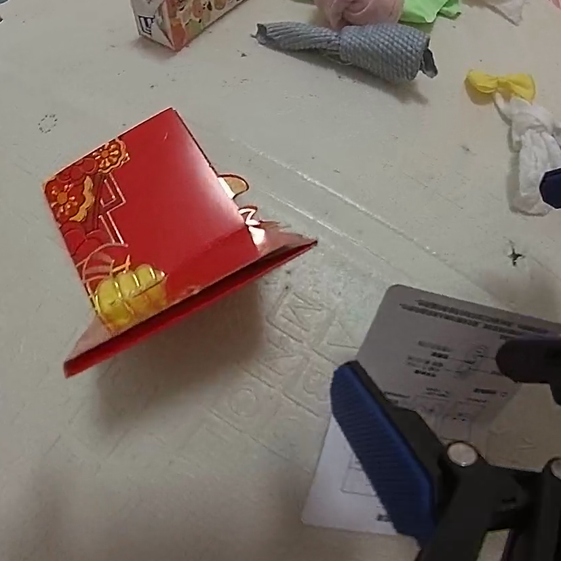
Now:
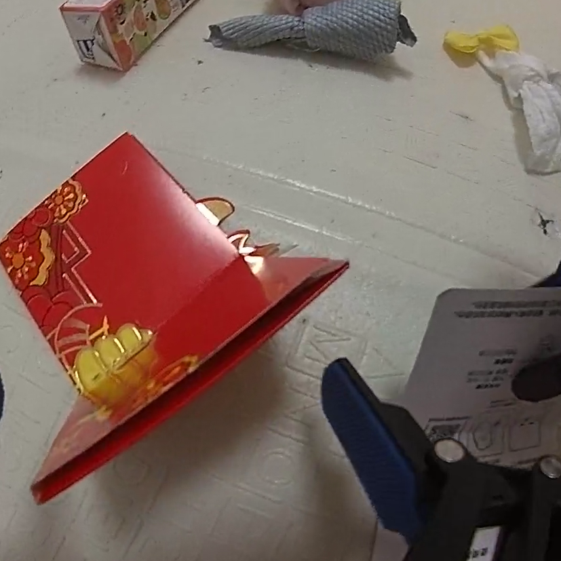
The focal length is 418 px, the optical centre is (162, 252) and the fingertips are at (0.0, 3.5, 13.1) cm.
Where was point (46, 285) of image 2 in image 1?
[83, 222]
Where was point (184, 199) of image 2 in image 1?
[209, 172]
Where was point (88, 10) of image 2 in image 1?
out of view
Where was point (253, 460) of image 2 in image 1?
[226, 392]
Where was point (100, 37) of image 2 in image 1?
[159, 18]
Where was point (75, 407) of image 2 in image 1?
[91, 325]
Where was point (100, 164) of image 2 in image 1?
[143, 130]
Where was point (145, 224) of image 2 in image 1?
[174, 186]
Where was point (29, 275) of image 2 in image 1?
[70, 211]
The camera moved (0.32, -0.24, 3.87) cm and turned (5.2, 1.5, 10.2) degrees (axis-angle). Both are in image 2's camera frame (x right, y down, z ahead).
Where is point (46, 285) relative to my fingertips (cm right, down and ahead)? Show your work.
Match in image 1: (83, 222)
Lens distortion: too large to triangulate
Depth by eye ~ 17.8 cm
Right of the camera ~ -5.1 cm
Down from the camera ~ 1.5 cm
From the fingertips = (right, down, depth) - fingertips = (-5.1, 1.5, 17.8) - (0.0, 3.5, 13.1) = (-5.1, -2.0, 4.7) cm
Between the fingers? no
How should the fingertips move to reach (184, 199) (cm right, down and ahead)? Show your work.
Match in image 1: (209, 172)
Lens distortion: small
Without the rotation = (209, 172) rotated by (-5.2, -1.5, -10.2) degrees = (186, 205)
Disparity in y = 205 - 199 = 6 px, too small to triangulate
Depth by eye ~ 17.6 cm
Right of the camera = (x - centre x) * depth / focal length = (184 - 162) * 17.6 / 418 = 0.9 cm
Down from the camera = (y - centre y) * depth / focal length = (199 - 252) * 17.6 / 418 = -2.2 cm
From the fingertips = (right, down, depth) - fingertips = (0.9, -2.2, 17.6) - (0.0, 3.5, 13.1) = (0.9, -5.7, 4.5) cm
Between the fingers? no
